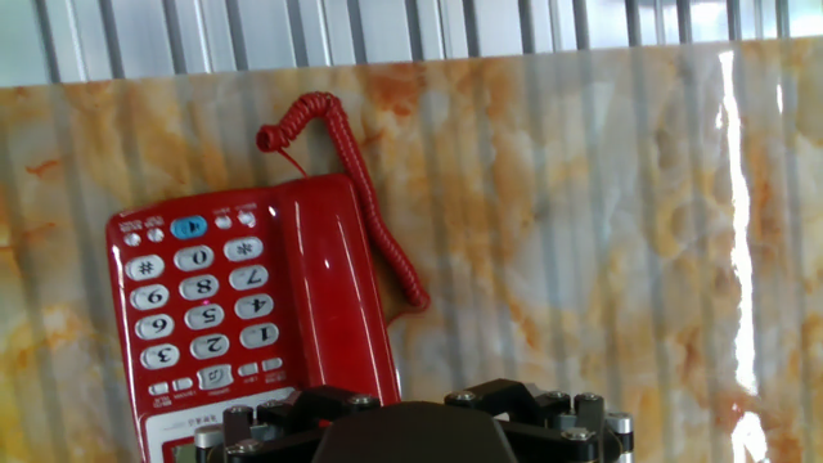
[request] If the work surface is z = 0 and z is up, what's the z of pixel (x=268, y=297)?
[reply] 41 mm
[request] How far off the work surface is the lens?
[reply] 410 mm
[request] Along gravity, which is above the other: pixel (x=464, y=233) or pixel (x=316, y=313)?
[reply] pixel (x=316, y=313)
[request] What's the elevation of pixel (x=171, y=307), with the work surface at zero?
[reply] 40 mm
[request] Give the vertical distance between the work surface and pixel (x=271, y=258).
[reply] 35 mm
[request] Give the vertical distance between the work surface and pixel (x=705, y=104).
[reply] 0 mm
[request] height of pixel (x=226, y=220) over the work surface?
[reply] 30 mm
